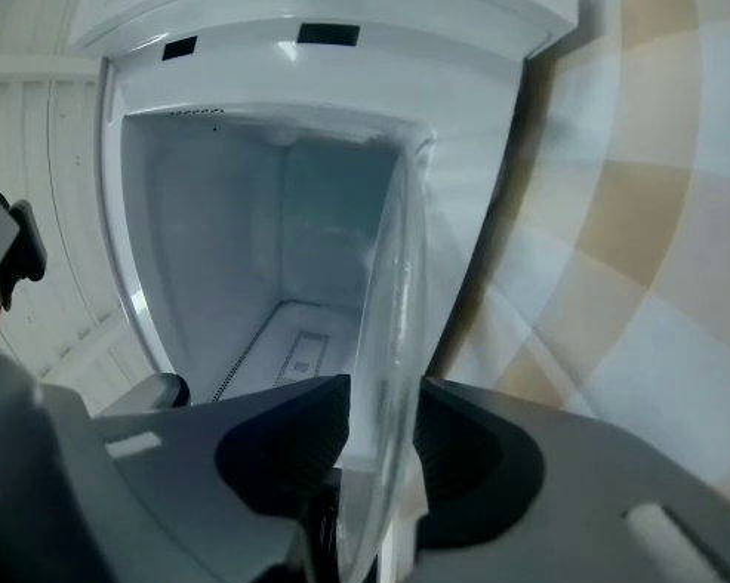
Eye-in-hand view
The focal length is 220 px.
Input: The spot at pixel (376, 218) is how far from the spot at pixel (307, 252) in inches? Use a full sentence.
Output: A straight line from the spot at pixel (307, 252) to the spot at pixel (376, 218) would be 4.9 in long.
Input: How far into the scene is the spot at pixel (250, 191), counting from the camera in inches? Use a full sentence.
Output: The photo places the spot at pixel (250, 191) at a depth of 9.5 in.
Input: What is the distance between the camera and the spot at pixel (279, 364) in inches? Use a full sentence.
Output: The distance from the camera to the spot at pixel (279, 364) is 12.7 in.
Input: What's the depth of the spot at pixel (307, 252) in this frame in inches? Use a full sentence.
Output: The spot at pixel (307, 252) appears at a camera distance of 14.0 in.
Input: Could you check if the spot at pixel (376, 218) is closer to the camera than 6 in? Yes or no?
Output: no
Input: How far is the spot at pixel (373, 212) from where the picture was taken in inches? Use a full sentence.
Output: From the viewpoint of this photo, the spot at pixel (373, 212) is 12.5 in away.
